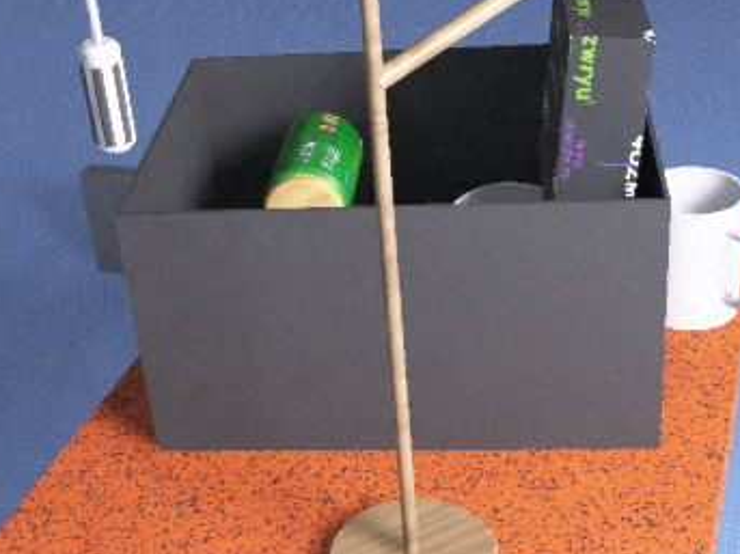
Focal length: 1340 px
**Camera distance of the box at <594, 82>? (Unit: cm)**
94.4 centimeters

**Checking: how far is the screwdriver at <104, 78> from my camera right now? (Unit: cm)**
65.9 centimeters

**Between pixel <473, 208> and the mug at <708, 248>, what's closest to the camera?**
Pixel <473, 208>

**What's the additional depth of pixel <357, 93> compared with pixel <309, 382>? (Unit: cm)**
19.0 centimeters

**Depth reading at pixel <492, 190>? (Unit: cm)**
111.1 centimeters

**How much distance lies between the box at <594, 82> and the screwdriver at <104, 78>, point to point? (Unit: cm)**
40.8 centimeters

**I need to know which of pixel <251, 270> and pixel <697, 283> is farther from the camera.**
Pixel <697, 283>

